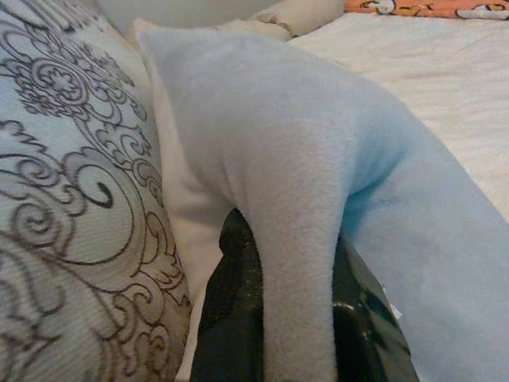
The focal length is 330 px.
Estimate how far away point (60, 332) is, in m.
0.09
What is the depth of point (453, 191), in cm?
10.9
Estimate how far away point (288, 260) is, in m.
0.06
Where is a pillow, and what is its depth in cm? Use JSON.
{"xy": [94, 305], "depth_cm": 10.0}
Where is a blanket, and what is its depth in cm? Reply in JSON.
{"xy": [281, 137], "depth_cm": 7.2}
